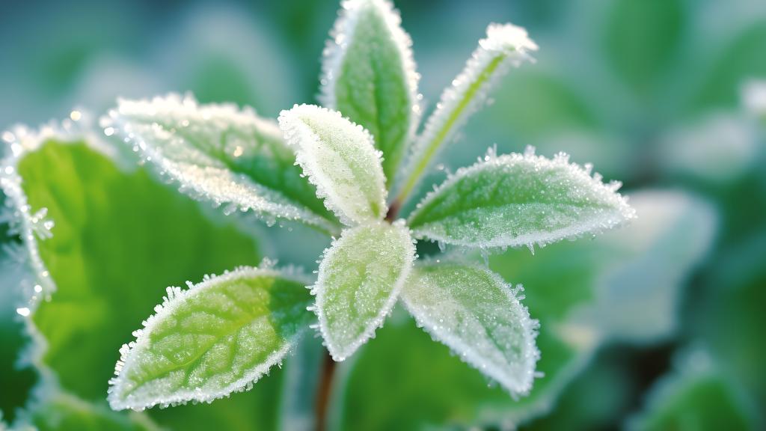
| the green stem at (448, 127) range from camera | 15.1 centimetres |
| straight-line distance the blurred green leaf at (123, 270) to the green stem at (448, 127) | 5.4 centimetres |
